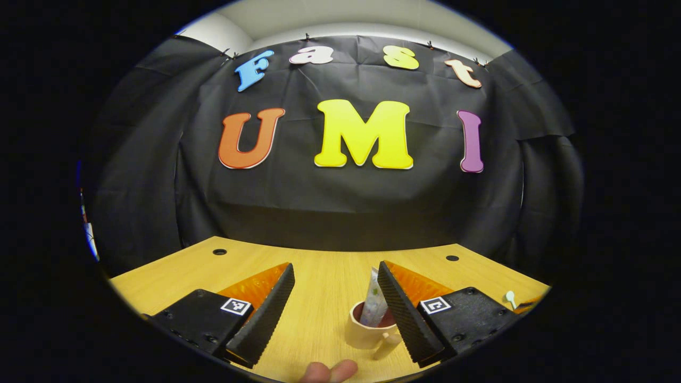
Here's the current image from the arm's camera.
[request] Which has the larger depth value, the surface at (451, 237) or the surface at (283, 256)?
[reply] I'd go with the surface at (451, 237).
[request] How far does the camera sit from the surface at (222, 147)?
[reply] The depth is 556 mm.
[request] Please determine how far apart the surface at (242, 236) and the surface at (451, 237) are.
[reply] About 845 mm apart.
